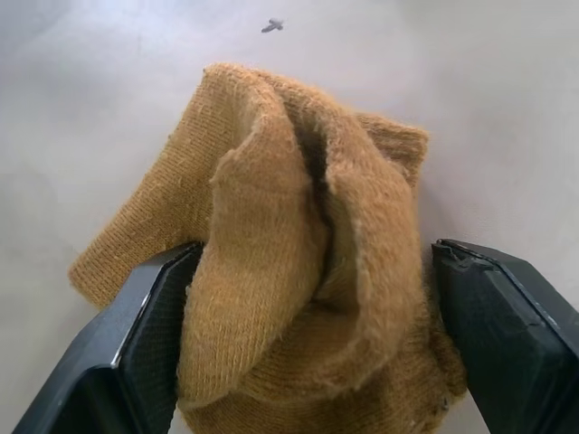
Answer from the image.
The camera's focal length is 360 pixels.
Q: what is the distance from camera to the surface at (160,33) minus the distance to the surface at (267,146)
Use a full sentence.
A: From the viewpoint, the surface at (160,33) is farther than the surface at (267,146) by approximately 3 inches.
Q: Camera distance of the surface at (425,365)? Use a full sentence.
A: From where the picture was taken, the surface at (425,365) is about 3 inches away.
Q: How far away from the viewer does the surface at (254,181) sit? Tell me briefly.
A: The depth at the surface at (254,181) is 3 inches.
Q: Looking at this photo, what's the depth of the surface at (223,352)? Use a full sentence.
A: From the lens, the surface at (223,352) is about 3 inches away.
